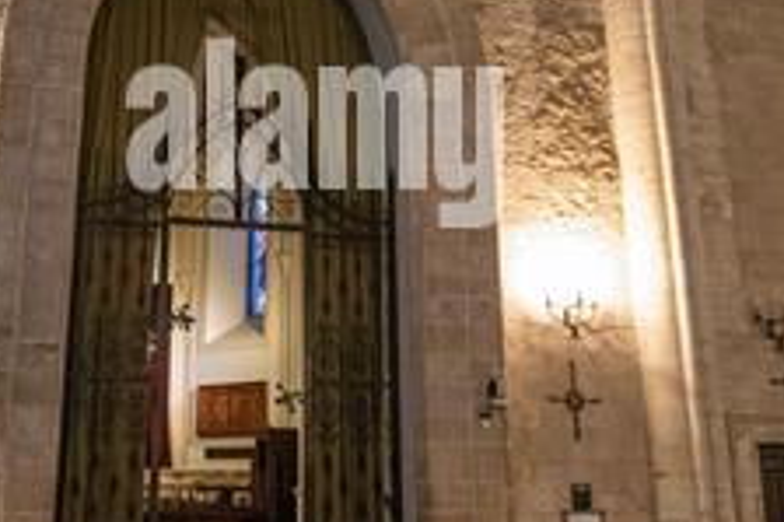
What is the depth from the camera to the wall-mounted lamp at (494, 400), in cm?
702.7
